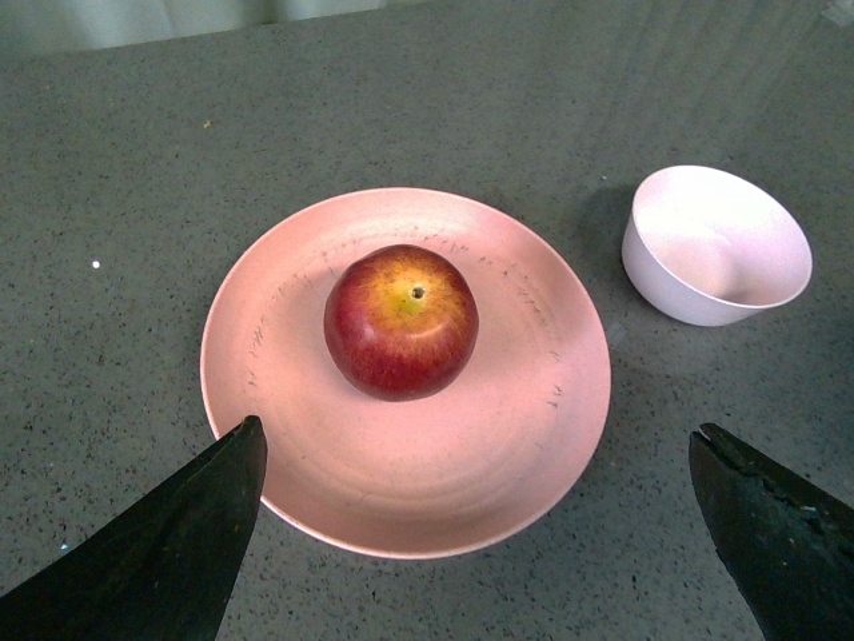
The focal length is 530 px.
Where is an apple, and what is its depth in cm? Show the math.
Location: (402, 321)
Edge pixels: (332, 358), (469, 289)
Size in the image = sqrt((469 - 332)^2 + (358 - 289)^2) = 153 px
Real size: about 7.5 cm
Depth = focal length * real size / size in the image = 530 * 7.5 / 153 = 26.0 cm
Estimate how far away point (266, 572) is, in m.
0.248
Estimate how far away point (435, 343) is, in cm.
24.4
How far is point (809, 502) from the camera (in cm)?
7.6
